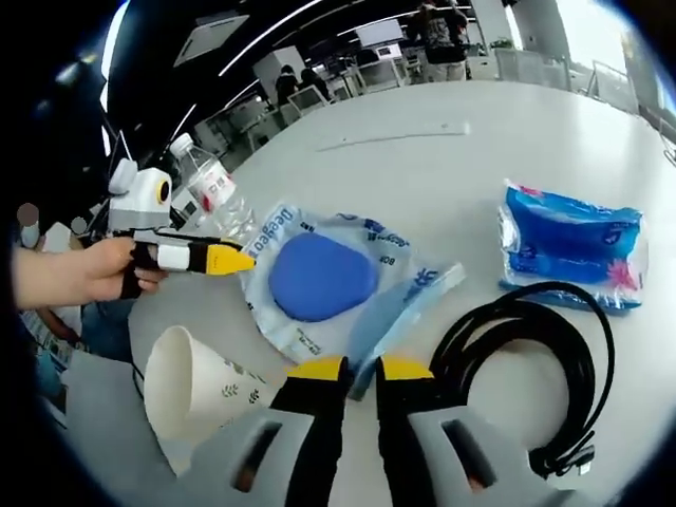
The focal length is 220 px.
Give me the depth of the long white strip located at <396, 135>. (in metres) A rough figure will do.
0.33
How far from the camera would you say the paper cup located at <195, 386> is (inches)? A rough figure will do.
3
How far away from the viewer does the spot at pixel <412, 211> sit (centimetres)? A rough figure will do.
20
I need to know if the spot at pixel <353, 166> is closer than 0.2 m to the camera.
no
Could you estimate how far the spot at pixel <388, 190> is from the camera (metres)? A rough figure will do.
0.23
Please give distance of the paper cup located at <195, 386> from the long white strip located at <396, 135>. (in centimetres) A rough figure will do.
40
